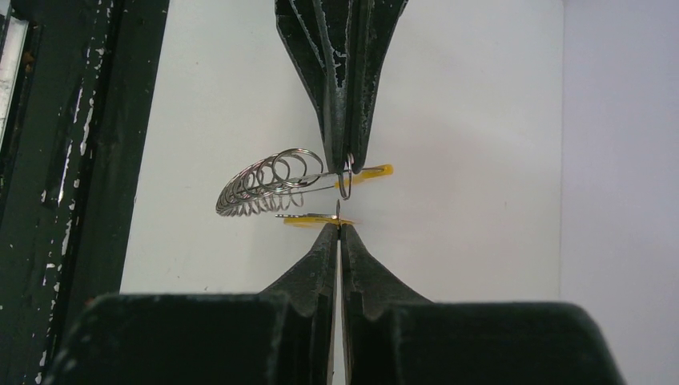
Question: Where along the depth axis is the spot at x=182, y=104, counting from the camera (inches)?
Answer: 12.5 inches.

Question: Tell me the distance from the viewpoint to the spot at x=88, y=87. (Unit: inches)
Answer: 11.0 inches.

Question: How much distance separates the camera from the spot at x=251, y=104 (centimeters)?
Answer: 35.2 centimeters.

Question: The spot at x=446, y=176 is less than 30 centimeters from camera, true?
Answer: No.

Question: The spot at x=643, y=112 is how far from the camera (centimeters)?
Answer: 57.1 centimeters.

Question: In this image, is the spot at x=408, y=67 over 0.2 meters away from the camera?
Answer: Yes.

